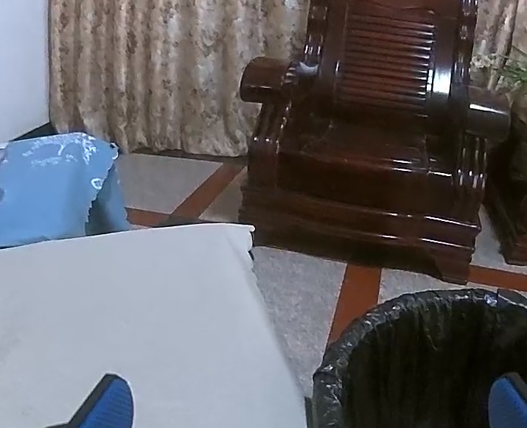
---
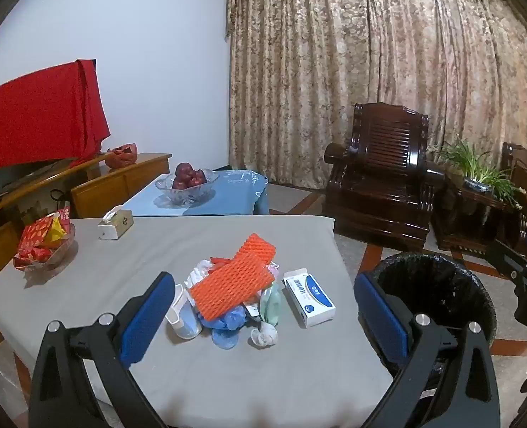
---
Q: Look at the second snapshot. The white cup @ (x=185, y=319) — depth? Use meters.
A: The white cup @ (x=185, y=319) sits about 0.31 m away.
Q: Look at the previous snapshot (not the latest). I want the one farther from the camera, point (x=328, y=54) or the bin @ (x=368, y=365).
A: point (x=328, y=54)
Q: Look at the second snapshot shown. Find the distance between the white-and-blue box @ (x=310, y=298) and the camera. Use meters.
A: Looks like 0.36 m.
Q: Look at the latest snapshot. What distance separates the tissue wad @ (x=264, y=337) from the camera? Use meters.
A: Roughly 0.30 m from the viewpoint.
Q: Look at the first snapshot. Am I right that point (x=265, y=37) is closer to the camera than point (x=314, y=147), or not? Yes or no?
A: no
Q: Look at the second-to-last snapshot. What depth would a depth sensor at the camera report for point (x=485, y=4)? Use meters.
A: It's roughly 1.71 m from the lens.
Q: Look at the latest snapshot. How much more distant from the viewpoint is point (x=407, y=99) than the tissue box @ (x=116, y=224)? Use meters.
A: 0.89 m behind.
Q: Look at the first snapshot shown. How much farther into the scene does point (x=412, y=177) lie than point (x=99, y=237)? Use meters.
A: Around 0.69 m, I think.
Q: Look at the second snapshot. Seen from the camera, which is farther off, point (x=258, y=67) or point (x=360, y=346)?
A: Farther: point (x=258, y=67)
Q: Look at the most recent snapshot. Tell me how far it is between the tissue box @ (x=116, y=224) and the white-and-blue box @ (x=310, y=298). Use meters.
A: The distance is about 0.61 m.
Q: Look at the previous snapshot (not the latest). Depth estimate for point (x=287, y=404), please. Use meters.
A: The camera is 0.38 m from point (x=287, y=404).
